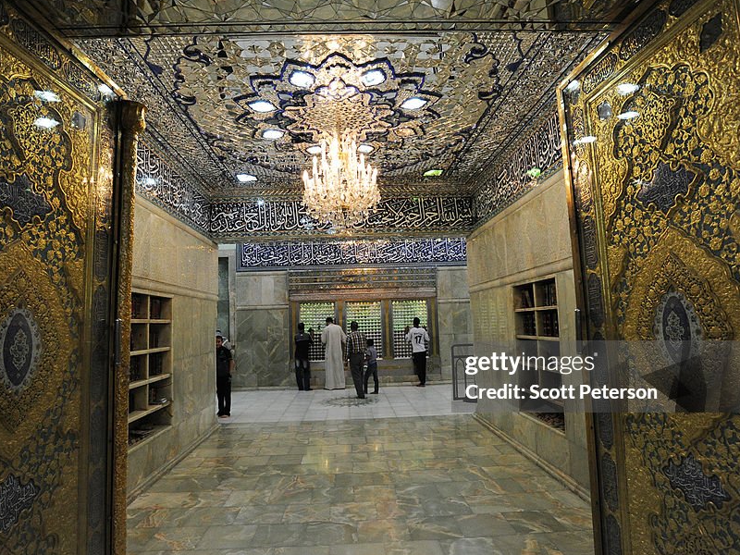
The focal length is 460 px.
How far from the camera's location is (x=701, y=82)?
1465 millimetres

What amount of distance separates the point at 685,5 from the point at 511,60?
1.58 metres

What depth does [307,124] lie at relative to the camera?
394 cm

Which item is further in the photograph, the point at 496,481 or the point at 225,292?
the point at 225,292

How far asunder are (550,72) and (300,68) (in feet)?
5.70

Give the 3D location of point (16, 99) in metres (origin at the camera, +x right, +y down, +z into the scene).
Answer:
(-1.19, -0.60, 1.50)

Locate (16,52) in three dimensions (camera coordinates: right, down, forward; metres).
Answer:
(-1.20, -0.76, 1.51)

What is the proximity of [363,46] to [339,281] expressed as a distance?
7.13 meters

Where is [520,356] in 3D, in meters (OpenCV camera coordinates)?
(1.52, 0.80, 4.69)

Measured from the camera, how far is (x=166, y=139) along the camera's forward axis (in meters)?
4.02

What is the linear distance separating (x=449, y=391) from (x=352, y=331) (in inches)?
81.6

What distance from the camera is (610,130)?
1913mm

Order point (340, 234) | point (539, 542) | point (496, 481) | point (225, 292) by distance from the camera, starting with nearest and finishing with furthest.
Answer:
point (539, 542), point (496, 481), point (340, 234), point (225, 292)

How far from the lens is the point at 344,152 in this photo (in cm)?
410

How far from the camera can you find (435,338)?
978 centimetres

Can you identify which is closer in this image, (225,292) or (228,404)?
(228,404)

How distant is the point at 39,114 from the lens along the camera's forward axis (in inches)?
63.3

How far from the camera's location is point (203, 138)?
13.5ft

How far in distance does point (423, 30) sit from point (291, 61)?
55.3 inches

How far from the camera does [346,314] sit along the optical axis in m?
9.87

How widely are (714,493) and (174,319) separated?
164 inches

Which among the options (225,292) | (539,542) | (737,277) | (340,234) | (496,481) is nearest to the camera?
(737,277)
